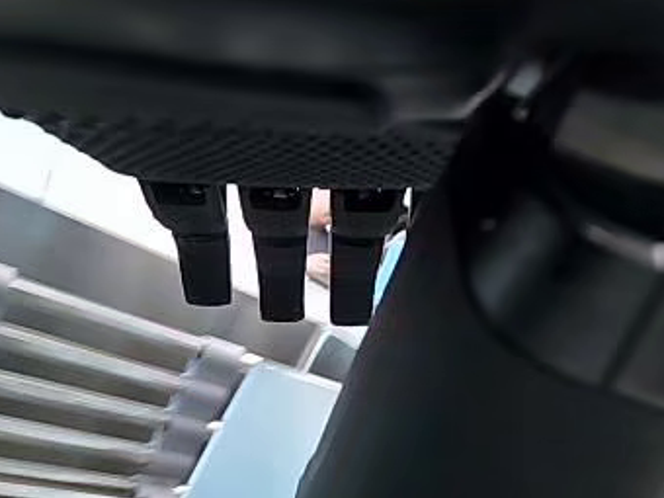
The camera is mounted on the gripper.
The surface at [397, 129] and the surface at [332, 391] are 101 millimeters apart.
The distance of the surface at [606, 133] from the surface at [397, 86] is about 17 millimeters.
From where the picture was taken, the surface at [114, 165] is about 78 millimeters away.
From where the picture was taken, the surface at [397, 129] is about 64 millimeters away.
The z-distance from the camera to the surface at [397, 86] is 51 millimeters.
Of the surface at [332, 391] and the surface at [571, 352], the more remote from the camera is the surface at [332, 391].
